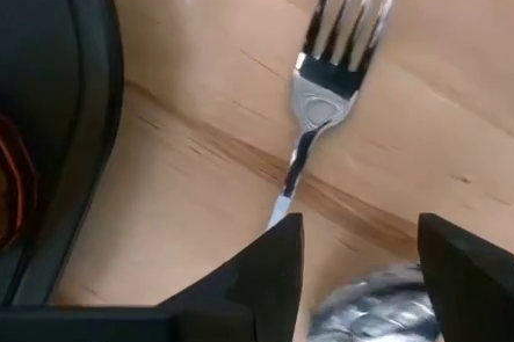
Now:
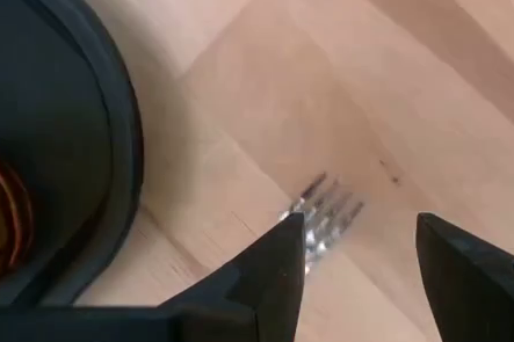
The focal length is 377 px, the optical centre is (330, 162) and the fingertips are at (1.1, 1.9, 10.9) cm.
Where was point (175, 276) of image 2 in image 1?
[201, 161]
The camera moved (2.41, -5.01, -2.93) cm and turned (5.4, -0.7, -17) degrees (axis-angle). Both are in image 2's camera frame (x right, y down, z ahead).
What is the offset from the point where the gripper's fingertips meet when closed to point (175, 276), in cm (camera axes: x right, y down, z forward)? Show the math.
Same point in image 1: (201, 161)
Lens distortion: small
Corrected for the turn = (201, 161) rotated by (-5.4, 0.7, 17) degrees = (207, 159)
Shift in y = 159 - 276 = -117 px
Pixels from centre = 159 - 162 = -3 px
Depth = (focal length × move down - pixels from centre × move ahead) / shift = (377 × (-5.01) - (-3) × (-2.93)) / (-117) = (-1888.77 - 8.79) / (-117) = -1897.56 / (-117) = 16.2 cm
Right of the camera = (x - centre x) × depth / focal length = (175 - 330) × 16.2 / 377 = -6.7 cm
Down from the camera = (y - centre y) × depth / focal length = (276 - 162) × 16.2 / 377 = 4.9 cm
From the fingertips = (right, down, depth) - fingertips = (-6.7, 4.9, 16.2) - (1.1, 1.9, 10.9) = (-7.8, 3.0, 5.3) cm
Between the fingers? no
